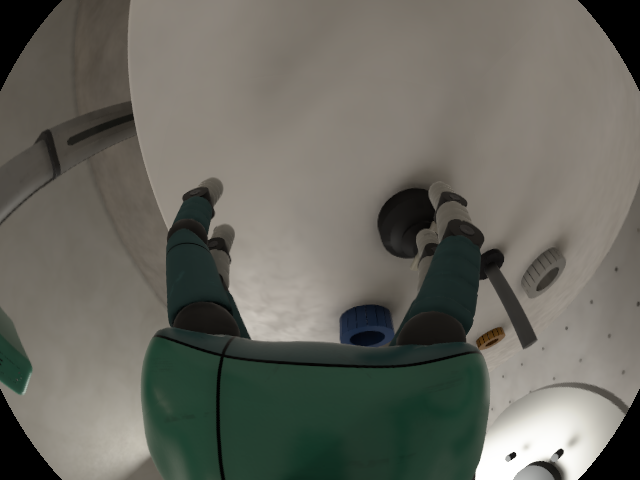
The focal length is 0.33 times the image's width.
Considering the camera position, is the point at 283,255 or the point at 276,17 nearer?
the point at 276,17

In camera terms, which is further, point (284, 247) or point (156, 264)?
point (156, 264)

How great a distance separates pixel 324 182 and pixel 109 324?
214.2 cm

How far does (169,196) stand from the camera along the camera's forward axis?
190 millimetres

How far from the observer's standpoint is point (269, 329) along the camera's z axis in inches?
13.58

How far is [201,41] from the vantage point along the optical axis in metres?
0.098

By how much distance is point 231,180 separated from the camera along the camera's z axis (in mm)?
179

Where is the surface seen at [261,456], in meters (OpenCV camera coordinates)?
(-0.008, 0.029, 0.017)

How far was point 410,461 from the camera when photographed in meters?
0.016

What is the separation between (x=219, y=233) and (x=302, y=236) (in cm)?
9.6

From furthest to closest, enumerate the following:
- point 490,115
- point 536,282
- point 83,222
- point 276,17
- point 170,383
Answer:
1. point 83,222
2. point 536,282
3. point 490,115
4. point 276,17
5. point 170,383

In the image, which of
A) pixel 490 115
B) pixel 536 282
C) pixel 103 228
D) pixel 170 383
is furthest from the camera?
pixel 103 228

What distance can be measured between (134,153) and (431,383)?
1522mm

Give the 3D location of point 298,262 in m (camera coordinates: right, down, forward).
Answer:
(-0.024, 0.025, 0.238)

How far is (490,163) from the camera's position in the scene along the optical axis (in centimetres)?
15.0

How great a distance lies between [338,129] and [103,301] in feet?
6.871

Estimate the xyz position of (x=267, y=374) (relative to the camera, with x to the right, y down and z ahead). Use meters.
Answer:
(-0.008, 0.021, 0.029)

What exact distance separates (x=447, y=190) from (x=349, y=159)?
8.6cm

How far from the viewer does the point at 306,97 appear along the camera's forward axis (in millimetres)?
135

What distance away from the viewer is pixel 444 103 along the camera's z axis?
12.6 centimetres

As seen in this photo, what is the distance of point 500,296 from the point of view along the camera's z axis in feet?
0.606

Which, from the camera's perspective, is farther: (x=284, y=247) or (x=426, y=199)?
(x=284, y=247)

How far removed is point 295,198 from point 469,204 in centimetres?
17.7
